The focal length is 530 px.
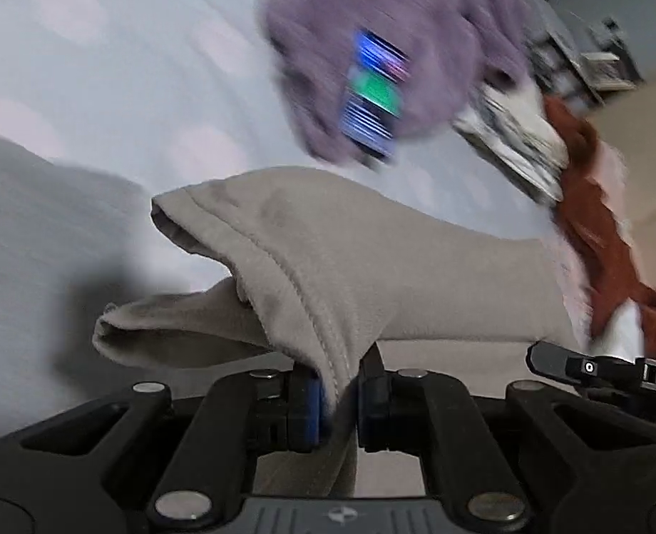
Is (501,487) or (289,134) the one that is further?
(289,134)

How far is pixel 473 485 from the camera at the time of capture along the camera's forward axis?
65mm

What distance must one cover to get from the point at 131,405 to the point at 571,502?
0.071 meters

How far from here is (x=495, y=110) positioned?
86.6cm

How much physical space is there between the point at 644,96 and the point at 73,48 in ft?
5.432

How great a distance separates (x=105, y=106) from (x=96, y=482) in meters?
0.390

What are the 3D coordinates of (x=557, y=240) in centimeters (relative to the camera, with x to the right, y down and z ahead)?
(49.4, -5.0, 107.3)

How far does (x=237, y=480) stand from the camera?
0.069 m

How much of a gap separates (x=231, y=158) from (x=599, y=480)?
446 millimetres

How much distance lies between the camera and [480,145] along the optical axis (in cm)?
91.9

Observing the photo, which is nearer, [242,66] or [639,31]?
[242,66]

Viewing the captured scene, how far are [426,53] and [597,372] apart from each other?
530 mm

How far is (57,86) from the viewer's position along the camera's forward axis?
358mm

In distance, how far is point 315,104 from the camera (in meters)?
0.539

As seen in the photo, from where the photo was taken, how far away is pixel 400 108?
66.3 centimetres

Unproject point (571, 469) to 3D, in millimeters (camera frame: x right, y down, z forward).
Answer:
(34, 29, 65)

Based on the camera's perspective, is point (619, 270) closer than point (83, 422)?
No

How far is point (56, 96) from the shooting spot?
356mm

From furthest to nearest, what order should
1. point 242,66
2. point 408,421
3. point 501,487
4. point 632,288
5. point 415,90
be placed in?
point 632,288, point 415,90, point 242,66, point 408,421, point 501,487

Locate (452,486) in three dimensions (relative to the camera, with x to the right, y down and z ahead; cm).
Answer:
(1.6, 3.0, 6.5)

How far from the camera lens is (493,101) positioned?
0.865m

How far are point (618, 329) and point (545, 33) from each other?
0.976m

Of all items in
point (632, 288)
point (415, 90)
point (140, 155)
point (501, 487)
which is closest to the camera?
point (501, 487)
